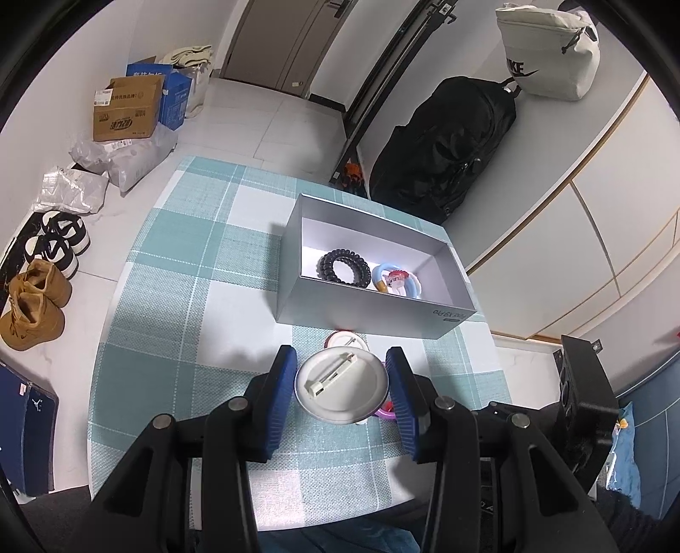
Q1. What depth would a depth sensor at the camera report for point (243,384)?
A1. 167 millimetres

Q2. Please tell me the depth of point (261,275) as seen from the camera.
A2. 226 millimetres

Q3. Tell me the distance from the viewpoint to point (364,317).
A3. 215 millimetres

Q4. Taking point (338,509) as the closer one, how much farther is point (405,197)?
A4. 432 millimetres

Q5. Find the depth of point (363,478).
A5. 158 millimetres

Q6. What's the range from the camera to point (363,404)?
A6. 101 millimetres

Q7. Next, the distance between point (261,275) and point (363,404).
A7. 160 millimetres

